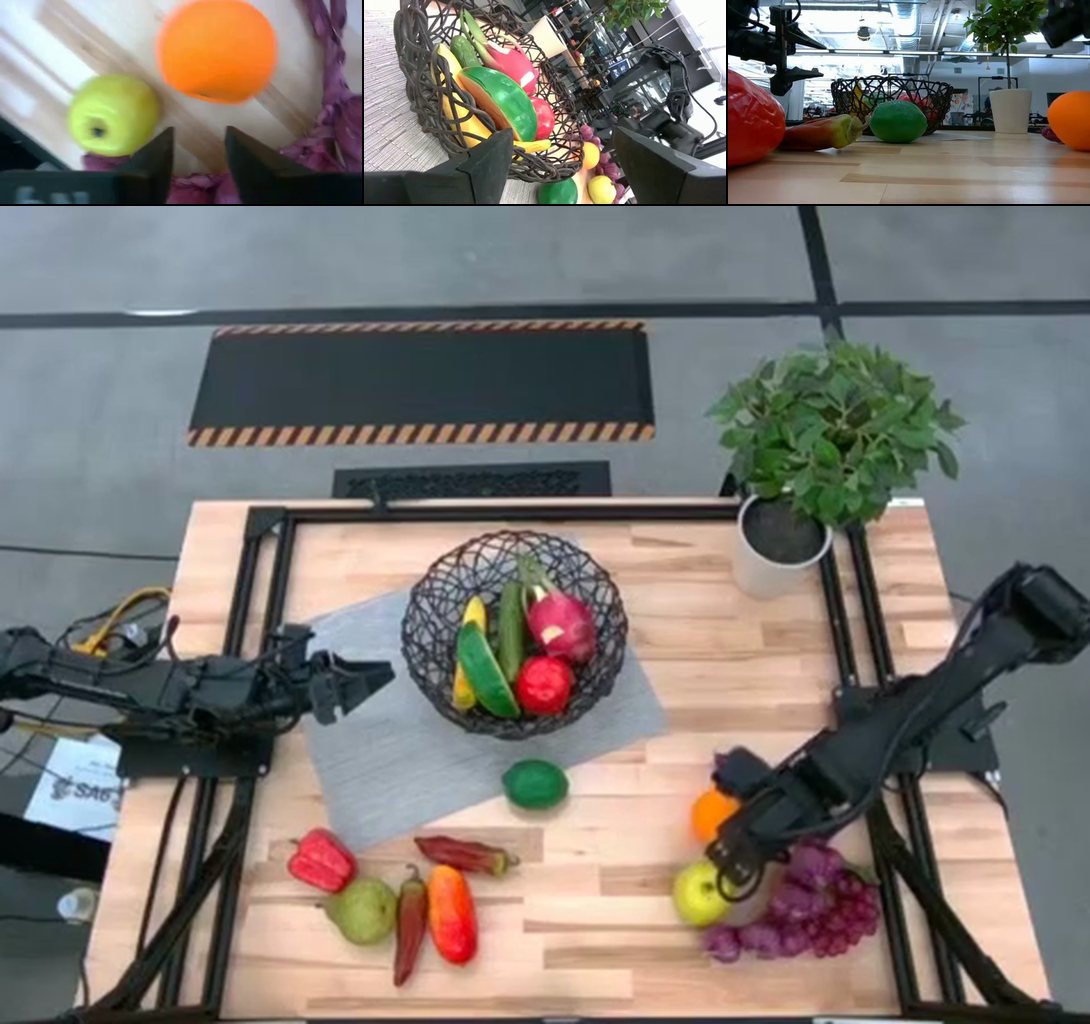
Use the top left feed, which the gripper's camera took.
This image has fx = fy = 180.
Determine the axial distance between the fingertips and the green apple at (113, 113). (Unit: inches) About 1 inch, forward only.
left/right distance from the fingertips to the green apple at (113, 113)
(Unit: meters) 0.06 meters to the left.
